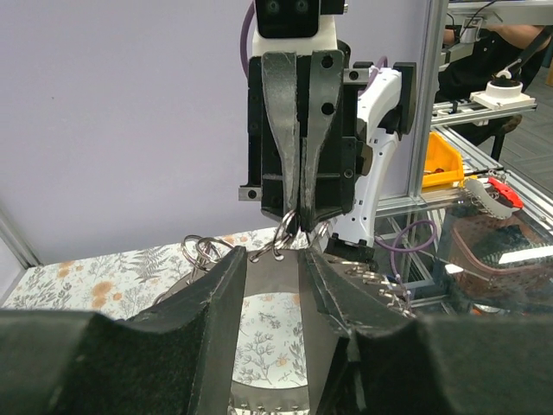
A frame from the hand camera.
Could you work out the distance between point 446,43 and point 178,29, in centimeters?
72.2 cm.
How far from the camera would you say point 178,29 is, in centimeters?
63.5 cm.
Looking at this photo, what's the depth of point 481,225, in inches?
30.7 in.
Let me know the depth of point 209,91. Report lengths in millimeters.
705 mm.
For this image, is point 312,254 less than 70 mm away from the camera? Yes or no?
No.
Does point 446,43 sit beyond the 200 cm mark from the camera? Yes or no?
No.
